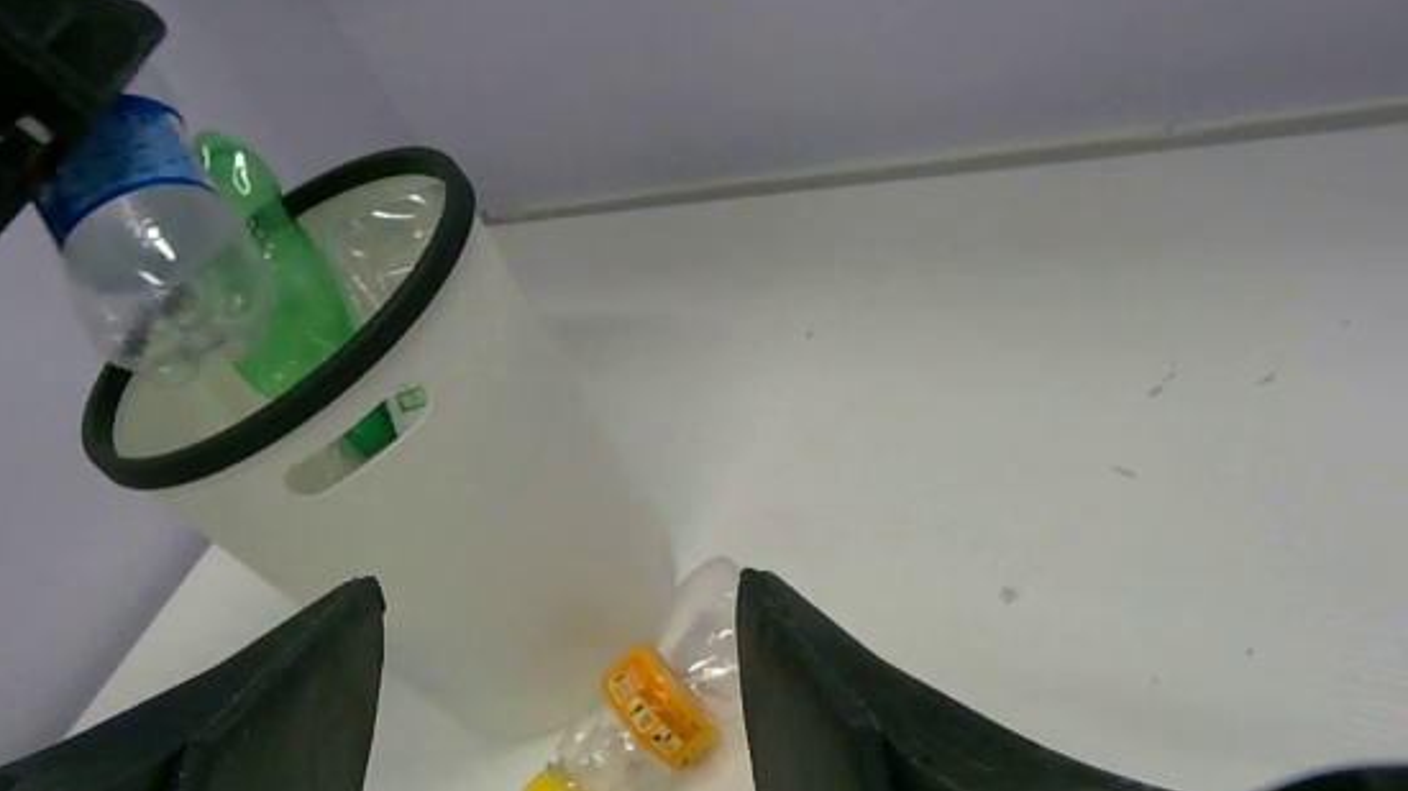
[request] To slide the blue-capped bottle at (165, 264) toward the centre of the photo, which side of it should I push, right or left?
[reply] left
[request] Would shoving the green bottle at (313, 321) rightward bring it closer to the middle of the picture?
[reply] yes
